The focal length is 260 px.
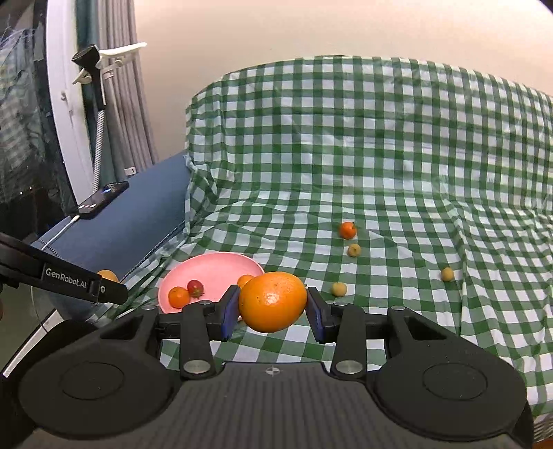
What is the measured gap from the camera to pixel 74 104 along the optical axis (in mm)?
723

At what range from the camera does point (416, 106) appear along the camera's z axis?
59.9 cm

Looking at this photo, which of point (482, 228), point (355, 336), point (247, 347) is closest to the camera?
point (355, 336)

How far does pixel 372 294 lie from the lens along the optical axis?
1.365ft

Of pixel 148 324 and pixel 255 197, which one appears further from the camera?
pixel 255 197

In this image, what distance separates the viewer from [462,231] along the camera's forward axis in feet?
1.656

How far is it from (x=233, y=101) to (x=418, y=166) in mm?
592

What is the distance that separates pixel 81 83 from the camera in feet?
2.024

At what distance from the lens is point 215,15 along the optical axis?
2.399 ft

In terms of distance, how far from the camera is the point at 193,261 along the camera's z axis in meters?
0.501

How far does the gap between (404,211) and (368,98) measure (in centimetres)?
33.5

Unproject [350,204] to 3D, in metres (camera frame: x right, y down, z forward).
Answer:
(0.202, -0.076, 0.675)

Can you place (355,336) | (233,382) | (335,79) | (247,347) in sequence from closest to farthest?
(233,382) → (355,336) → (247,347) → (335,79)

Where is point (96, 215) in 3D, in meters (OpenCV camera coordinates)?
(-0.354, -0.034, 0.425)

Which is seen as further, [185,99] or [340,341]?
[185,99]

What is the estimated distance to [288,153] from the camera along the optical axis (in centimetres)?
71.9

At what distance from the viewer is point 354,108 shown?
2.129 ft

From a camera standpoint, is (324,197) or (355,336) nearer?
(355,336)

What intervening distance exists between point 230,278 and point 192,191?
0.920 feet

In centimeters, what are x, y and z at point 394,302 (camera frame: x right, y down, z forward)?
(20.1, 11.7, 39.2)

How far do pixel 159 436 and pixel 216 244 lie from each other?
55.2 cm

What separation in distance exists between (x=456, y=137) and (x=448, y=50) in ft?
1.109

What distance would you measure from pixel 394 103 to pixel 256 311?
73.0 centimetres
